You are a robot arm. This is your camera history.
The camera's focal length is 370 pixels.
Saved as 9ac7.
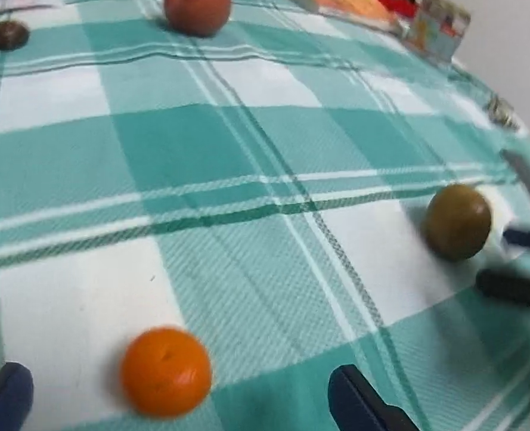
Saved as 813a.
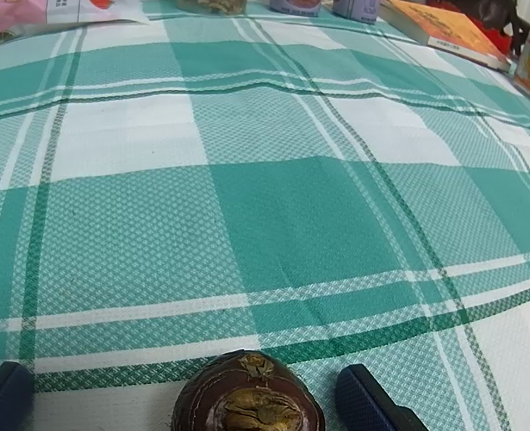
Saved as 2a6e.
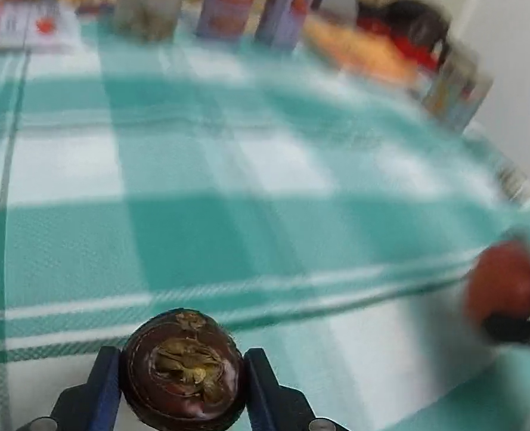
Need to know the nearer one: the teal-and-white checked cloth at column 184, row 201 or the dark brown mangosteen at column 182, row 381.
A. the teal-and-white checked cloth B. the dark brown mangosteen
B.
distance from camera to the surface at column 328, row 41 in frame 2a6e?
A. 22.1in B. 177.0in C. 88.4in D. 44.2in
A.
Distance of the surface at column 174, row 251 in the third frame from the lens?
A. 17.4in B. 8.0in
B.
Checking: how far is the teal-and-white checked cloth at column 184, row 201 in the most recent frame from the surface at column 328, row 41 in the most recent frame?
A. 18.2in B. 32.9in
A.
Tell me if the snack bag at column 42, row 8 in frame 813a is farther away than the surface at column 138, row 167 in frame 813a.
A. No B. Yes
B.
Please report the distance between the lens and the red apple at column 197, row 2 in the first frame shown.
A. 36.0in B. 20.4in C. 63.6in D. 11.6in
D.
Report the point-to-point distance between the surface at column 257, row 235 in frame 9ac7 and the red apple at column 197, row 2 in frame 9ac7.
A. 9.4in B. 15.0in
A.
